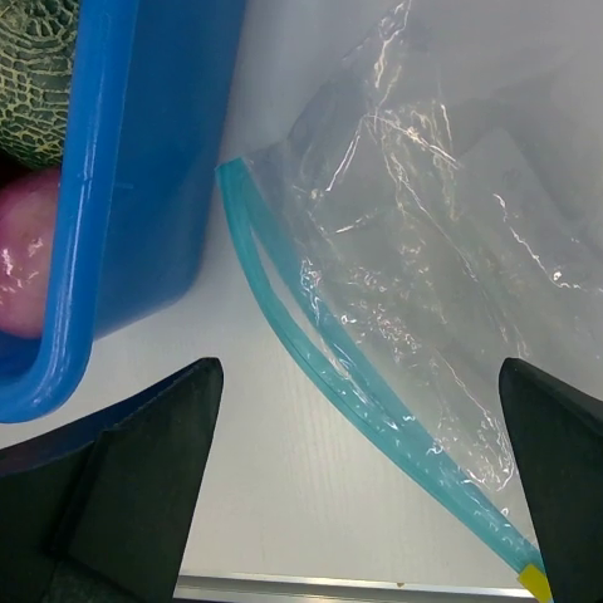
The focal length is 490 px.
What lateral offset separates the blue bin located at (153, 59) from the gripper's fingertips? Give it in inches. left by 2.9
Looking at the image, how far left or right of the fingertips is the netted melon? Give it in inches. left by 4.9
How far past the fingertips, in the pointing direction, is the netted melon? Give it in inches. 4.2
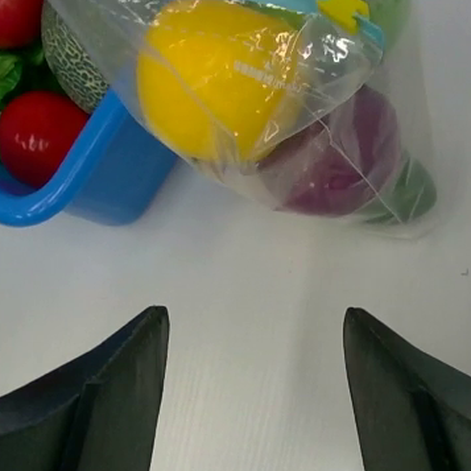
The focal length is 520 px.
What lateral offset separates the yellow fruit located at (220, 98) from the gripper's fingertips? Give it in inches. left by 0.5
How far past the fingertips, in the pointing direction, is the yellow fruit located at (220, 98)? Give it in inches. 3.4
